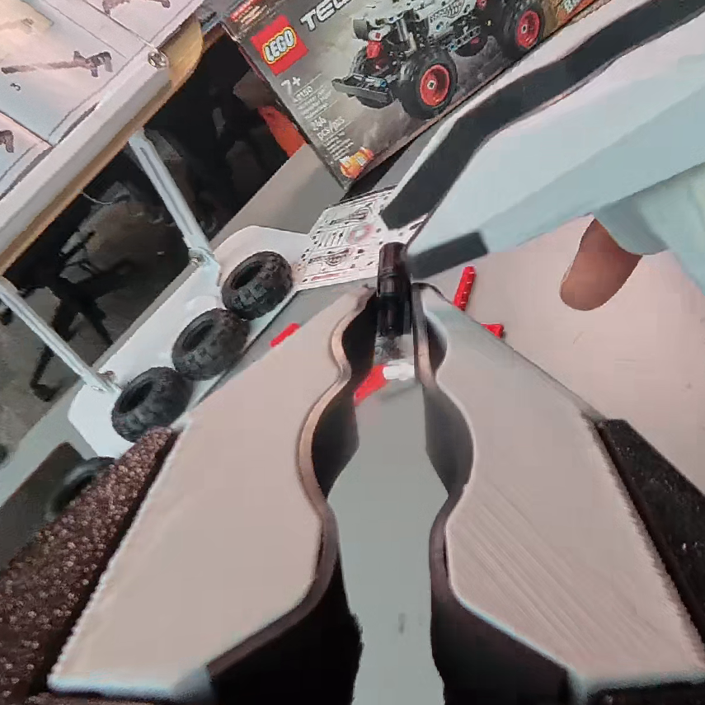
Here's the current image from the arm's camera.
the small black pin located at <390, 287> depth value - 136 mm
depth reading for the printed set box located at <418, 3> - 493 mm
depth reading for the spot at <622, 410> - 271 mm
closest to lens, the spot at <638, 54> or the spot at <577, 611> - the spot at <577, 611>
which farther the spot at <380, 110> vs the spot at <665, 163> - the spot at <380, 110>
